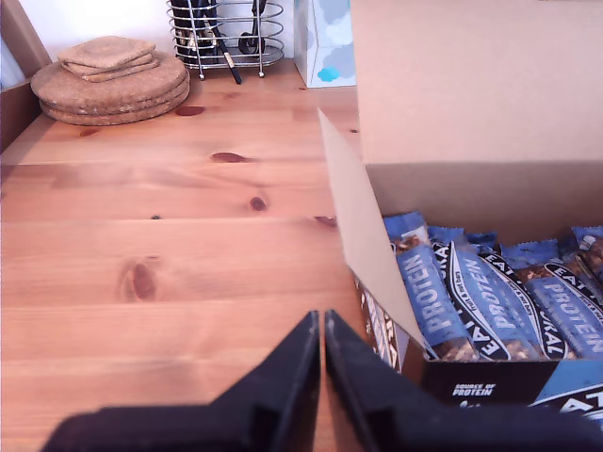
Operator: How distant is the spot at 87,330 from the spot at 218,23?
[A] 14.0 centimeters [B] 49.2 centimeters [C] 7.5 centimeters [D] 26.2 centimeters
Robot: B
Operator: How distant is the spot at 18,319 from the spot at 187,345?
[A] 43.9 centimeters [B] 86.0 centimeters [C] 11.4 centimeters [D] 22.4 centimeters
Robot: C
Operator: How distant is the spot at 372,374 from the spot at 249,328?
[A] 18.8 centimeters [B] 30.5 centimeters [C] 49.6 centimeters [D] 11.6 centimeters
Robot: A
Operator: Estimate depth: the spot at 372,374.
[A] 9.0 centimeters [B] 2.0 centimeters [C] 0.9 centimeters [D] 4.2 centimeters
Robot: A
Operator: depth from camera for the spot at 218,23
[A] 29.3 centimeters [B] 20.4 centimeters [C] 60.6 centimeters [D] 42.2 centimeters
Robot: C
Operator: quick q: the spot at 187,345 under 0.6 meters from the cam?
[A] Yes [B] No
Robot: A
